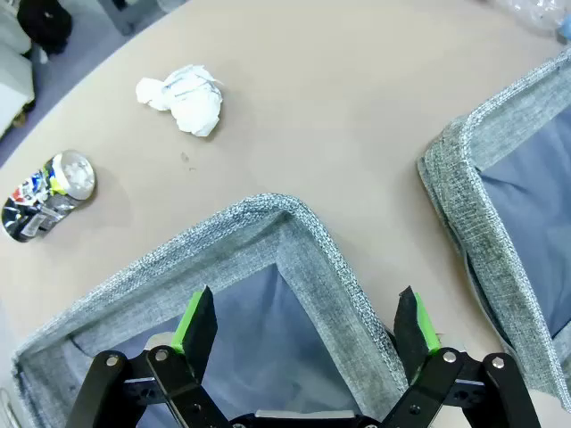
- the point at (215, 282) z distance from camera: 23.5 cm
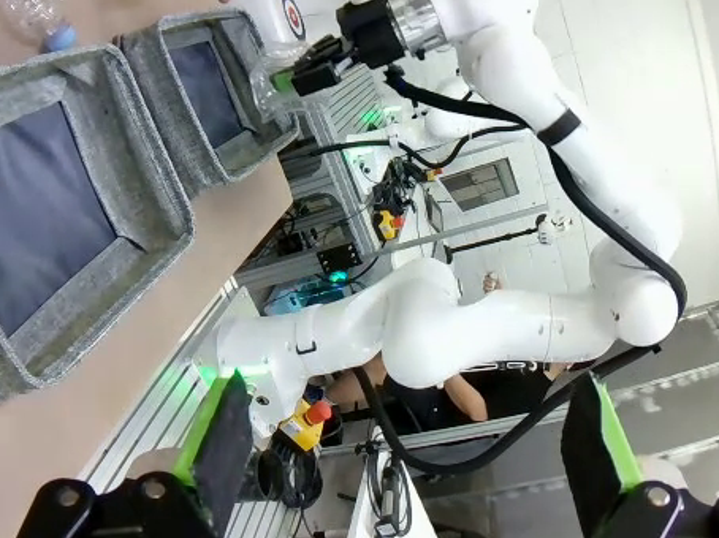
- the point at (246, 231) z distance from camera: 84.9 cm
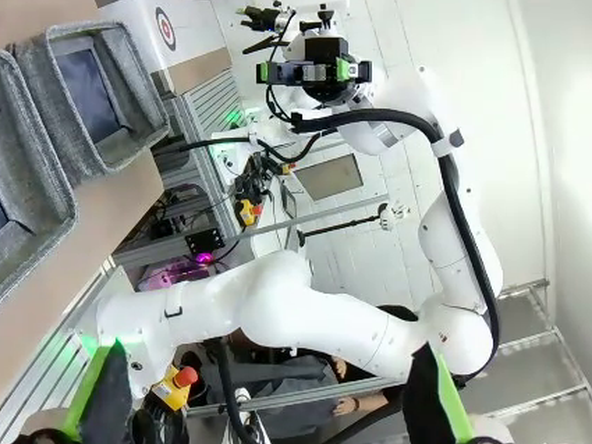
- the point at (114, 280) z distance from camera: 98.1 cm
